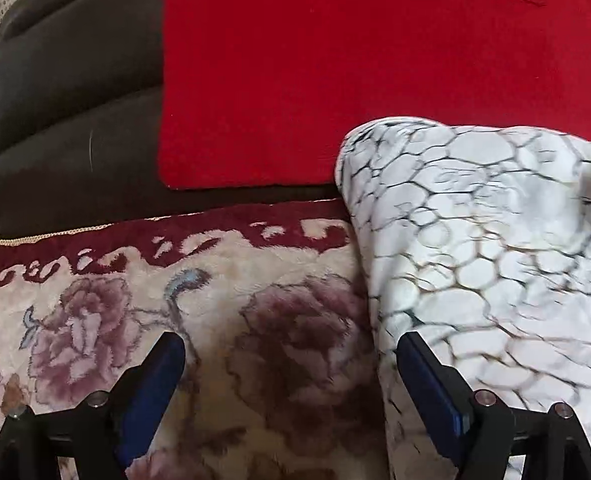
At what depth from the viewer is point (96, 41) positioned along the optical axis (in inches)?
11.53

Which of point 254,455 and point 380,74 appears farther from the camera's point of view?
point 380,74

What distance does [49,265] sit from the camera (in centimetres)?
26.6

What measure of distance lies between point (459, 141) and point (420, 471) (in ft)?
0.629

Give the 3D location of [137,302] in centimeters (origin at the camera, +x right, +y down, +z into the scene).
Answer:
(-13.0, 5.1, 22.5)

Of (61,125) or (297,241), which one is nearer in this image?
(297,241)

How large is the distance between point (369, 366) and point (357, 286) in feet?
0.201

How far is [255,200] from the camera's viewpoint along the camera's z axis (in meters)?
0.319

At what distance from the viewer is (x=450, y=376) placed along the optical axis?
0.083 meters

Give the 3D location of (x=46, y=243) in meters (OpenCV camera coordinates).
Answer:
(-0.313, 0.001, 0.296)

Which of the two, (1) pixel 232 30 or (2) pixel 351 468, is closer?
(2) pixel 351 468

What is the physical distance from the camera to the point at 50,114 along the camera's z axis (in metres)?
0.332

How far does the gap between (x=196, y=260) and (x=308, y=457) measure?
7.01 inches

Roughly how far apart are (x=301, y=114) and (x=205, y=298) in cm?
20.6

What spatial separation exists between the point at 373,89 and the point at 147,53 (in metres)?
0.276

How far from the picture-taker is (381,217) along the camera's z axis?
0.616 ft

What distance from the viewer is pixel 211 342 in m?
0.188

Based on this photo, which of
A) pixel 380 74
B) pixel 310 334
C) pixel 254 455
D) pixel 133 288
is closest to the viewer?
pixel 254 455

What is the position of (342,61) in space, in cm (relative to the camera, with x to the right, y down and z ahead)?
(5.1, -19.2, 29.0)

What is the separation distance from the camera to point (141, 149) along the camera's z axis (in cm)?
30.5

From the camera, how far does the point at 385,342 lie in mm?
140

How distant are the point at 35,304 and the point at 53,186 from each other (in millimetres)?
176

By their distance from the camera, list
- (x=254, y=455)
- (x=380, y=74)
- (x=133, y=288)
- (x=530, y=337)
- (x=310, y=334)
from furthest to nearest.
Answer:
(x=380, y=74)
(x=133, y=288)
(x=310, y=334)
(x=254, y=455)
(x=530, y=337)
